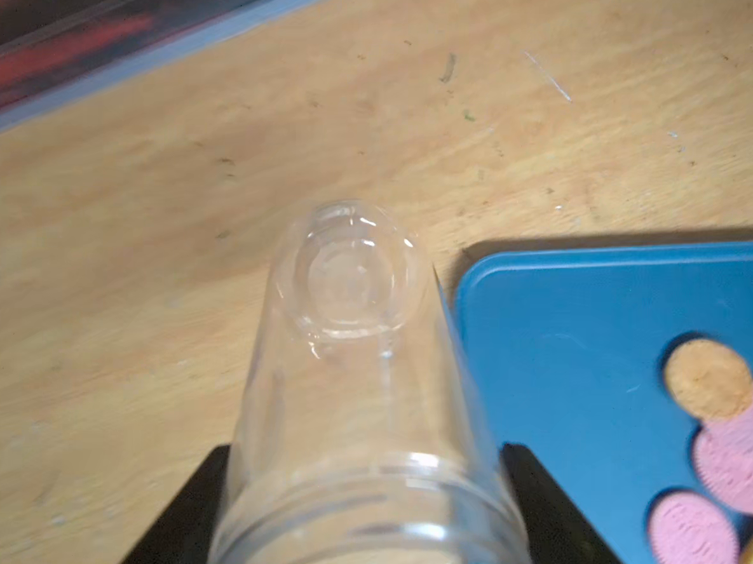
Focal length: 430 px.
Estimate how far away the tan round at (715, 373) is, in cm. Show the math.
Physical span ≈ 4.4 cm
Edges: (682, 407), (736, 353)
Apparent span = sqrt((736 - 682)^2 + (407 - 353)^2) = 76 px
Distance from the camera = focal length * physical span / apparent span = 430 * 4.4 / 76 = 24.9 cm
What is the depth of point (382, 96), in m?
0.33
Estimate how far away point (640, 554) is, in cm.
23.2
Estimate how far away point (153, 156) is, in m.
0.34
